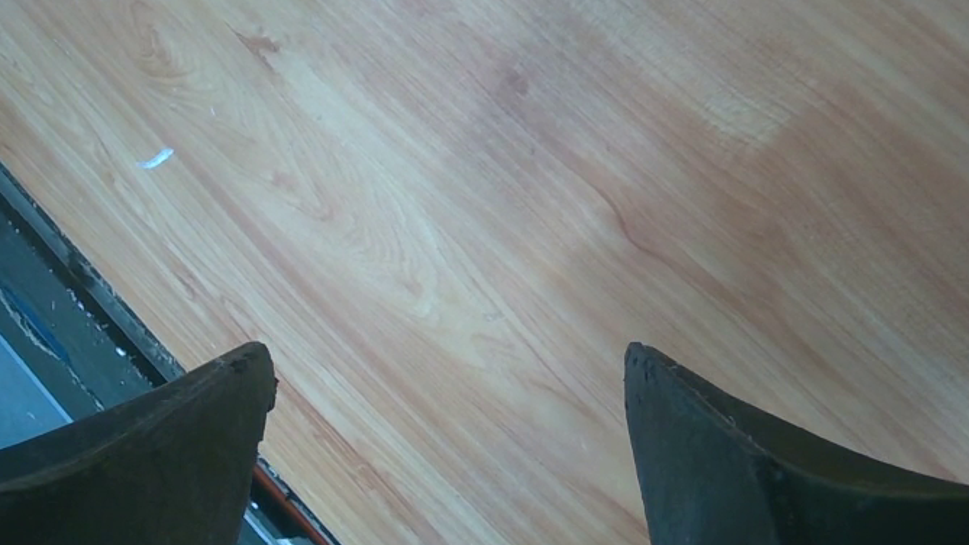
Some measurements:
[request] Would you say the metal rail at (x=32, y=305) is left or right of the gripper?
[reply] left
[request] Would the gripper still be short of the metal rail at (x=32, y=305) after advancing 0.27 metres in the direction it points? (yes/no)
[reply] No.
